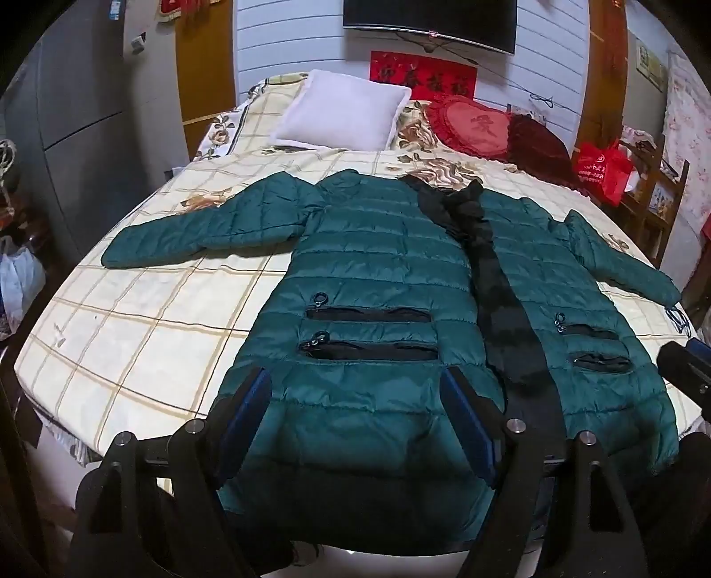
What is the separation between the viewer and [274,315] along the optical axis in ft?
0.788

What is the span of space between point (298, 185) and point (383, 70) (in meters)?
0.992

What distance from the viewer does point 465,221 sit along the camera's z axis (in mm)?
378

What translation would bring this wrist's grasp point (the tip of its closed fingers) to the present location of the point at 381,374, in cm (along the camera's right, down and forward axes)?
(1.8, 1.8, 5.5)

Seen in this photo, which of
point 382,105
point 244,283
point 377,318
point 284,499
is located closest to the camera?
point 284,499

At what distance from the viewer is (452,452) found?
5.64 inches

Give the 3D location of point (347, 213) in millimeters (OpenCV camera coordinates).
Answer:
(-11, -118, 366)

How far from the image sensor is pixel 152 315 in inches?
10.57

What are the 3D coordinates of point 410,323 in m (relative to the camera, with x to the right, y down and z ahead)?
(0.047, 0.022, 0.230)

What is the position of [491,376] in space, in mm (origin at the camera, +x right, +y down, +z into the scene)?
(103, 59, 183)

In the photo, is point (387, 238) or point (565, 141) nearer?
point (387, 238)

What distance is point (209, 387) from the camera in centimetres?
21.3

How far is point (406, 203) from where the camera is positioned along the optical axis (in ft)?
1.365

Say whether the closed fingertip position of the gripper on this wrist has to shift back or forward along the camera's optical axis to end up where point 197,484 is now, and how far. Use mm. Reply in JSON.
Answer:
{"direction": "back", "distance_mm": 84}

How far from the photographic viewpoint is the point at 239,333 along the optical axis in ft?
0.847

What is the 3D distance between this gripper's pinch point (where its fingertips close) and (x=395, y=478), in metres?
0.075

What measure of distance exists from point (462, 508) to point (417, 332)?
0.143m

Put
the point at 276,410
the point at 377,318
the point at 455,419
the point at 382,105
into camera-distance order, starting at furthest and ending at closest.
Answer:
1. the point at 382,105
2. the point at 377,318
3. the point at 276,410
4. the point at 455,419

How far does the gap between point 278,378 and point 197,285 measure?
0.202 m

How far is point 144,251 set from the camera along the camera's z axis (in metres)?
0.333

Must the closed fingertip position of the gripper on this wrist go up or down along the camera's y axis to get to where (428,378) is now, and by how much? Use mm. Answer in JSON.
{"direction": "down", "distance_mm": 21}

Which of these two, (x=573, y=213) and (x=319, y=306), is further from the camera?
(x=573, y=213)

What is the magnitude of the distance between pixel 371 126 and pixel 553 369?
85.1cm

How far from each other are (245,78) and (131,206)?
0.897 meters

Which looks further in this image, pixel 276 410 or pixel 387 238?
pixel 387 238

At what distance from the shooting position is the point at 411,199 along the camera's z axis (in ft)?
1.384

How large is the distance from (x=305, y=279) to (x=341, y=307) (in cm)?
5.2
